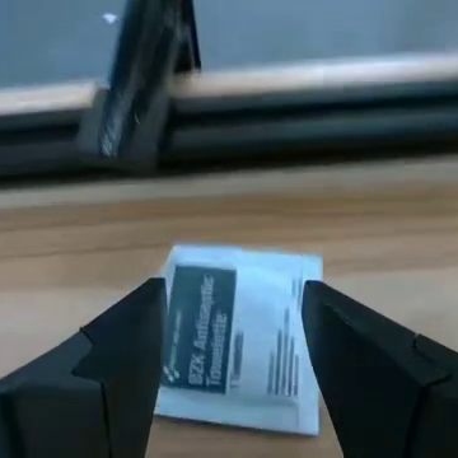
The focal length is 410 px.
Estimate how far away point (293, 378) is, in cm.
12.3
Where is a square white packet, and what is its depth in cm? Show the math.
Pixel: (239, 381)
Endpoints: (237, 424), (245, 250)
Size in pixels = √((245 - 237)² + (424 - 250)²) = 174 px
True size ≈ 5.3 cm
Depth = focal length · true size / size in pixels = 410 · 5.3 / 174 = 12.5 cm
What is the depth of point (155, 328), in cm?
8.8
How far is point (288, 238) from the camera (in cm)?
13.9
